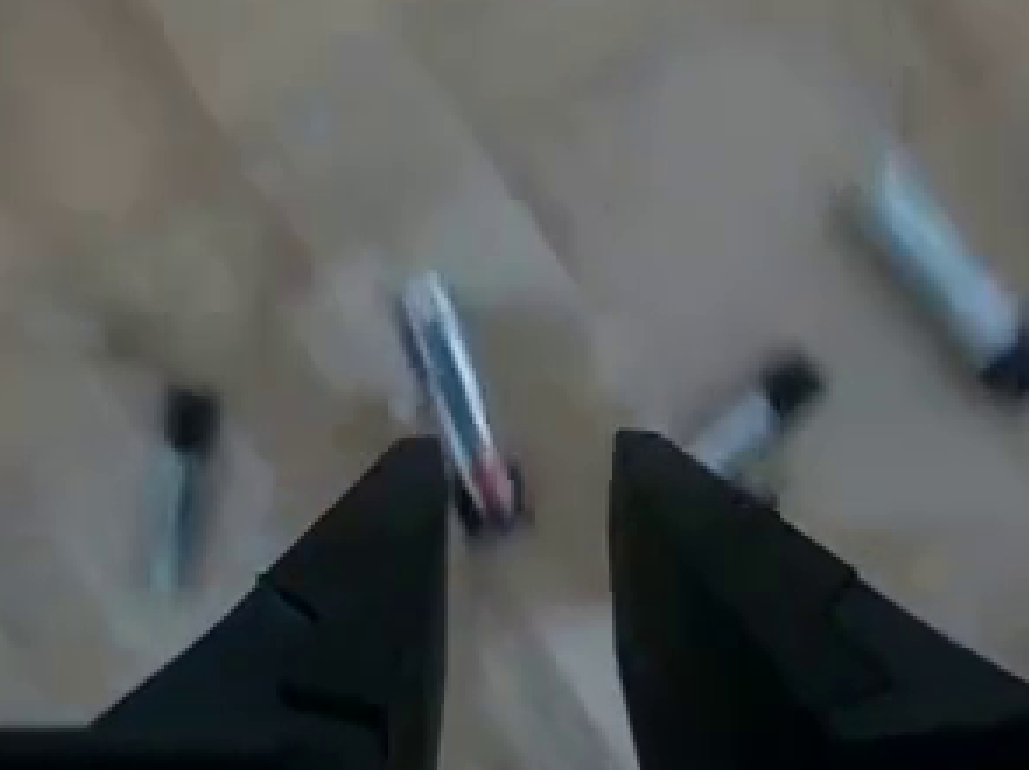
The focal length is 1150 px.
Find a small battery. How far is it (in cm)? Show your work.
Location: (484, 477)
Edge pixels: (419, 279), (500, 528)
Span in the image = √((500 - 419)² + (528 - 279)²) = 262 px
True span ≈ 5.2 cm
Depth = focal length × true span / span in the image = 1150 × 5.2 / 262 = 22.8 cm
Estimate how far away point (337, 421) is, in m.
0.231
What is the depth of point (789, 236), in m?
0.224
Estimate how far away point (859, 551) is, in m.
0.219
